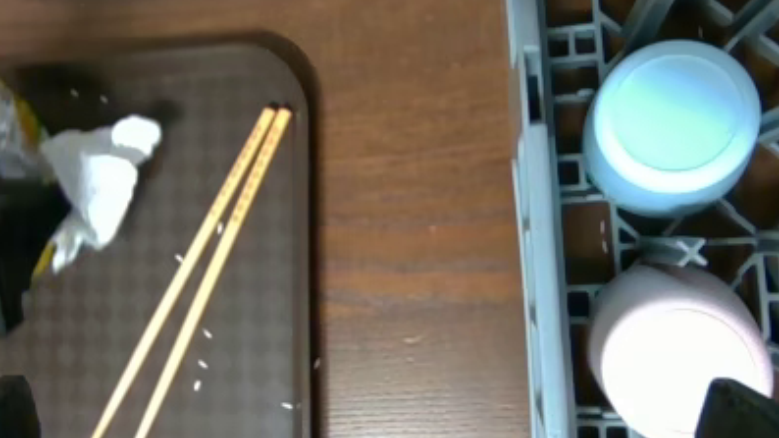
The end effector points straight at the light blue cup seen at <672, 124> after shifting 10.6 cm right and 0.0 cm up.
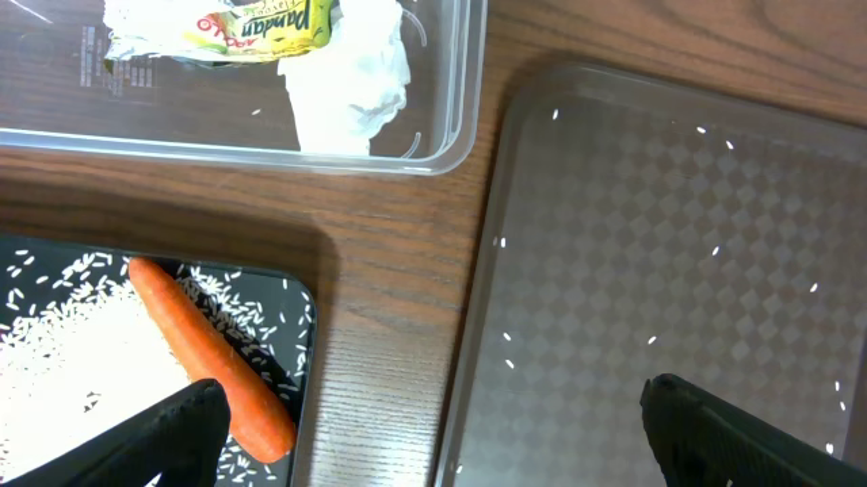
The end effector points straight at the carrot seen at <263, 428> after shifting 9.7 cm left and 12.9 cm down.
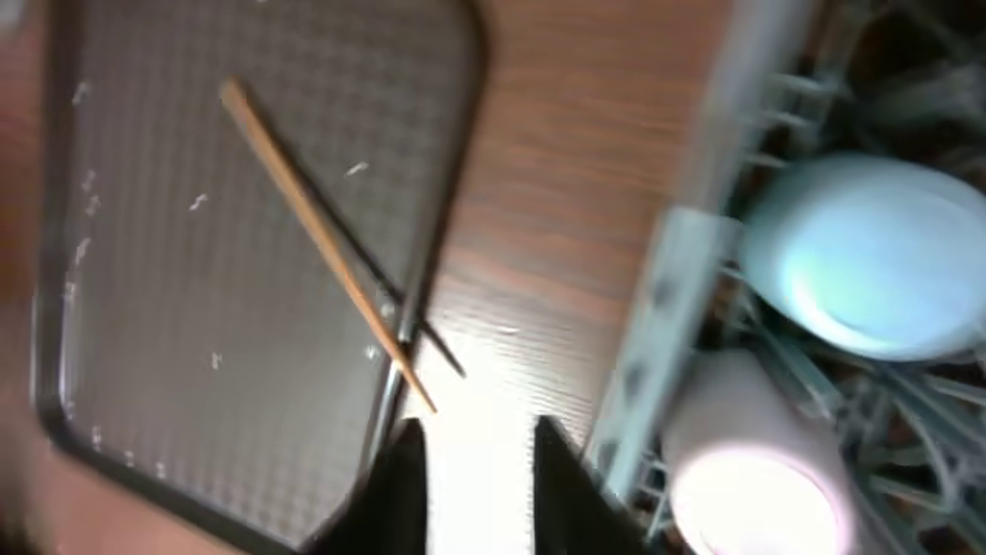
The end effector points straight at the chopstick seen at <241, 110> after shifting 15.8 cm left and 3.5 cm up.
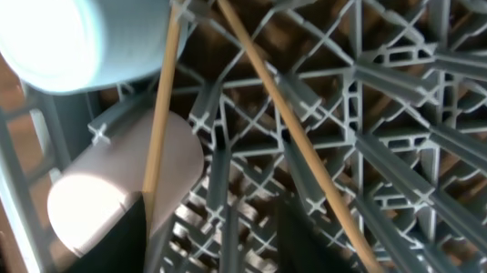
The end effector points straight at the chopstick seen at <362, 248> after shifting 6.8 cm right and 4.5 cm down.
